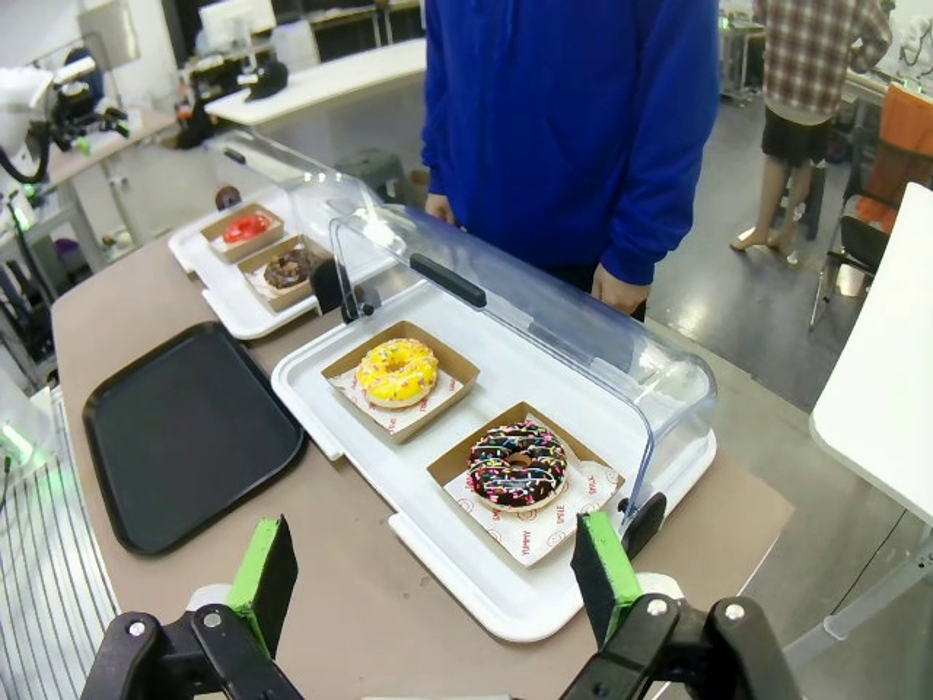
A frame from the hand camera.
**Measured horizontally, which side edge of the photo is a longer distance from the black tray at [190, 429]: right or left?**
right

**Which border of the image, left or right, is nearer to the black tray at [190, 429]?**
left

